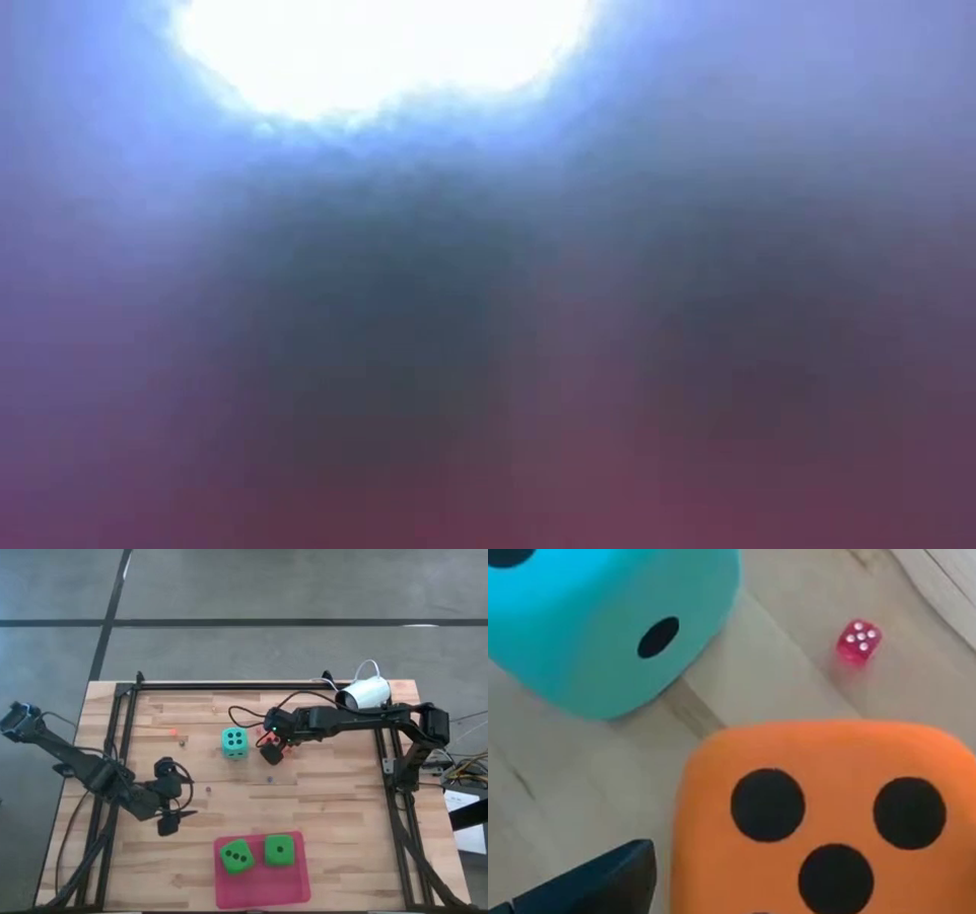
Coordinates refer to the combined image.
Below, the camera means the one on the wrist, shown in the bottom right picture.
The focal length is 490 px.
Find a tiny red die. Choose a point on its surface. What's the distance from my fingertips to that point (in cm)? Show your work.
Where the fingertips would meet: at (843, 865), depth ≈ 10.9 cm
Tiny red die: at (858, 641), depth ≈ 18.6 cm
Ahead = object depth - fingertip depth = 18.6 - 10.9 = 7.7 cm
Right of the fingertips ≈ 1.3 cm
Down from the fingertips ≈ -7.2 cm
Distance = √(ahead² + right² + down²) = √(7.7² + 1.3² + (-7.2)²) = 10.6 cm
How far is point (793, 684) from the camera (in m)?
0.198
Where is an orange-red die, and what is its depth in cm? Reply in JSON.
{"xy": [835, 881], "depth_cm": 11.0}
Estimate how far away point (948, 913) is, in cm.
11.0
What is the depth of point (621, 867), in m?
0.090
